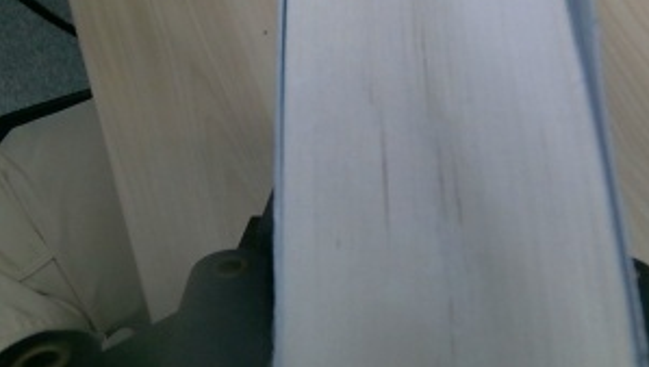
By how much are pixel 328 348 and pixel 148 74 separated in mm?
309

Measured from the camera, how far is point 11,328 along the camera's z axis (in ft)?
1.12

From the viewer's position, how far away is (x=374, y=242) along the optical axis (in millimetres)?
70

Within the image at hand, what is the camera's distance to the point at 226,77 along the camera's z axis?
326 mm

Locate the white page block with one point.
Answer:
(448, 172)

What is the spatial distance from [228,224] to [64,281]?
0.17 metres

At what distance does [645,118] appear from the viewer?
28.6 cm

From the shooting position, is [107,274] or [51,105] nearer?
[107,274]

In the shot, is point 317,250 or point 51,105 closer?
point 317,250

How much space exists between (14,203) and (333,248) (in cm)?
38.3

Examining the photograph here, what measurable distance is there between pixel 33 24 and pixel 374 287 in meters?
1.37

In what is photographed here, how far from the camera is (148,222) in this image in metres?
0.30

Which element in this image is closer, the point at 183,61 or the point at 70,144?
the point at 183,61

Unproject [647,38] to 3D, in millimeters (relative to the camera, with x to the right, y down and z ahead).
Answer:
(219, -98, 300)

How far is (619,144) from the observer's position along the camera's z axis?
284 mm

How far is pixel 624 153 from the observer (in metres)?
0.28

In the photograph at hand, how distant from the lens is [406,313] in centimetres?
6.7

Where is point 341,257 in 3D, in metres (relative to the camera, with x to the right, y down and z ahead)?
(0.003, 0.011, 0.070)
